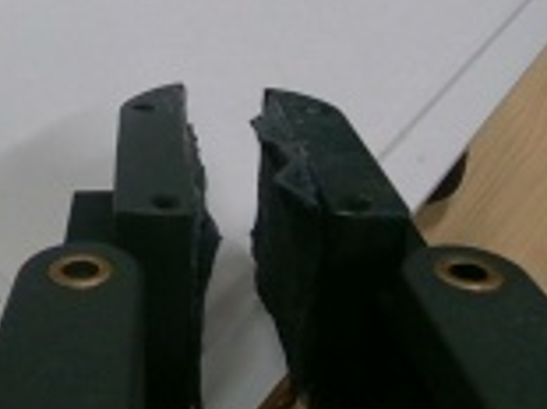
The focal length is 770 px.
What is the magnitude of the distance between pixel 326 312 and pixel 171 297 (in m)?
0.02

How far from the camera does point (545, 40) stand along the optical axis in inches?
7.24

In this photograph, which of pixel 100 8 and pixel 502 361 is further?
pixel 100 8

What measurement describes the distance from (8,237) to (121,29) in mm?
52

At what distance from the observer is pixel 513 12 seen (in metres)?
0.19

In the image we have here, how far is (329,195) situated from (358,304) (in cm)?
1.1

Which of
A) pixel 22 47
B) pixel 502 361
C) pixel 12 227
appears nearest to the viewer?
pixel 502 361

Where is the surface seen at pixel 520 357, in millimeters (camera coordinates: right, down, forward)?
(19, 12, 65)

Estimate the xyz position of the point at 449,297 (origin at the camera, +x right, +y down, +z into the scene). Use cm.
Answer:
(1.5, 0.8, 7.2)

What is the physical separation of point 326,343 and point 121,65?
60 millimetres

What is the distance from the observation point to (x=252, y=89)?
0.13 metres

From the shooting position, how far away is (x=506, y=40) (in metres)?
0.18

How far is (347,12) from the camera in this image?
16.5cm

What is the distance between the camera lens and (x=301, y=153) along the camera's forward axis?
0.09m

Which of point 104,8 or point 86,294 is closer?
point 86,294

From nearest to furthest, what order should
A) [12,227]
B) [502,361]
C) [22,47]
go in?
[502,361] → [12,227] → [22,47]

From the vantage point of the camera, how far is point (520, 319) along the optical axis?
0.07m

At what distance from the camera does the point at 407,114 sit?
14.3 cm

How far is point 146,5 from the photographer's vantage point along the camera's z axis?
0.14 metres

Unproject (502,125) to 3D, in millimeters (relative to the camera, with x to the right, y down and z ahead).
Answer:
(133, -48, 479)

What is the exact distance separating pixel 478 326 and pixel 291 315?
22 mm
